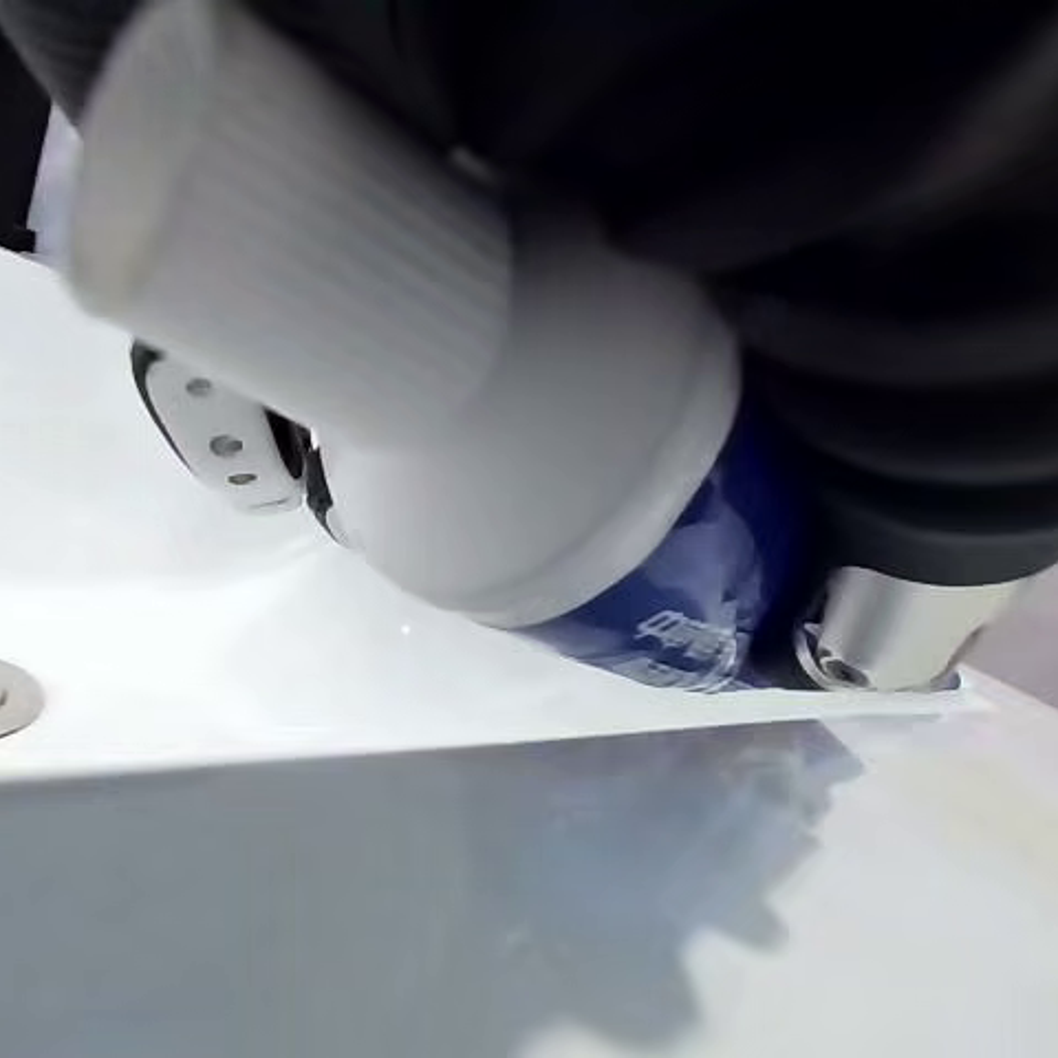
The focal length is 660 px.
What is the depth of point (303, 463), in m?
0.110
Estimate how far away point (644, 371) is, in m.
0.069
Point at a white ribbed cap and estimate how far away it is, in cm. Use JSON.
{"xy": [461, 391], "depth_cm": 6.8}
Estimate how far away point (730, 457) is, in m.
0.078
